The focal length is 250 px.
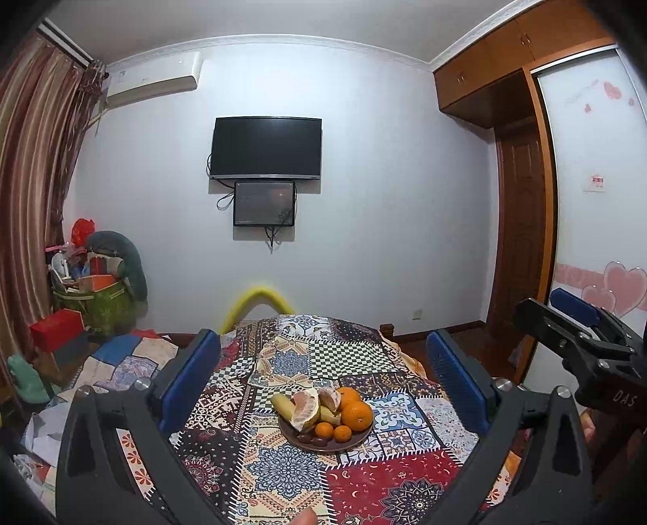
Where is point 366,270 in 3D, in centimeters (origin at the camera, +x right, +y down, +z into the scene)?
(30.5, 7.4, 181.0)

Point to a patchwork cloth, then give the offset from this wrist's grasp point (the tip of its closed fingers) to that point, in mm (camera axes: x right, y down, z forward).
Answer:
(283,472), offset (-69, 319, 167)

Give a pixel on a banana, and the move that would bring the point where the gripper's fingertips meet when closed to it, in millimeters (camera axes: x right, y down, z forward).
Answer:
(283, 404), offset (-84, 260, 311)

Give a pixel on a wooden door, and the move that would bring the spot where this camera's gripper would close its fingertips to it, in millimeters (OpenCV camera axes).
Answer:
(521, 226), offset (1711, -333, 1512)

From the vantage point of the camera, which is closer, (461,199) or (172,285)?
(172,285)

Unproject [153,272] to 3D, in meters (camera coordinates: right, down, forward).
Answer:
(-1.228, 0.084, 1.476)

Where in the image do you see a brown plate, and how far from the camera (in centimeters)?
[356,442], 36.9 centimeters

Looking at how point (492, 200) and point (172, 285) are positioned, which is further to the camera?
point (492, 200)

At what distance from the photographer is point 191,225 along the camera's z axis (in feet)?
4.93

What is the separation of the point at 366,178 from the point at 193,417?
170.0cm

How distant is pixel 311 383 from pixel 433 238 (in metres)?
1.66

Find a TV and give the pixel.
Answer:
[267, 147]

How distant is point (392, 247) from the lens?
1827mm

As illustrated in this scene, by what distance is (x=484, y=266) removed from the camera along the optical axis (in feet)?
6.79

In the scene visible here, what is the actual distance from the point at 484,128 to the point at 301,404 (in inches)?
106.69

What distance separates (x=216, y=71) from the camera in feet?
4.39

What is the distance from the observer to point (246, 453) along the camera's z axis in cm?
32.6

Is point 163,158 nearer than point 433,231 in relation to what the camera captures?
Yes

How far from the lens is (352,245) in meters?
1.76

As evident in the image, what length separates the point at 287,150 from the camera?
1497mm

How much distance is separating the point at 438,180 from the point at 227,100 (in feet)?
5.73

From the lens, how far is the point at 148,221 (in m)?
1.42
